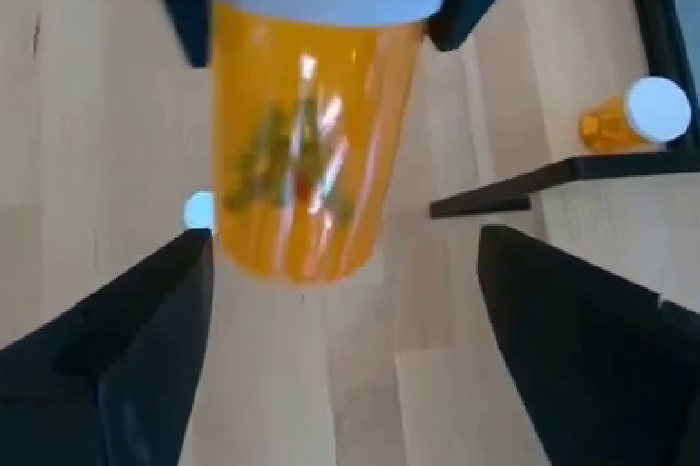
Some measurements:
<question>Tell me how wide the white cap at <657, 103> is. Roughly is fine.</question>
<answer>About 4 cm.</answer>
